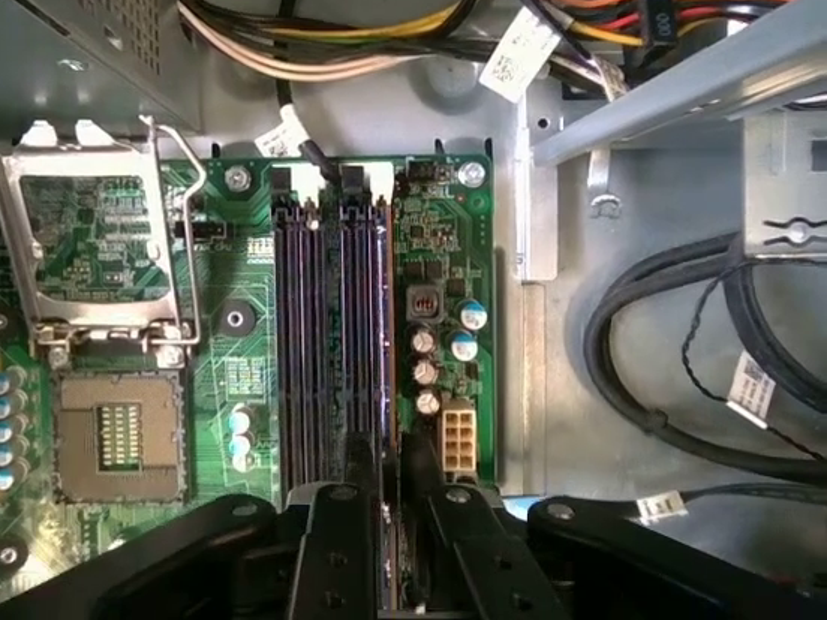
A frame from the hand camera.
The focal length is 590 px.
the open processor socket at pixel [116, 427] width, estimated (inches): 1.6
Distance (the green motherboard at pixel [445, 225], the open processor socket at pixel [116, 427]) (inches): 4.8
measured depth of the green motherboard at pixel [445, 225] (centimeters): 18.3
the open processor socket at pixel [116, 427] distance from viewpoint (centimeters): 18.5
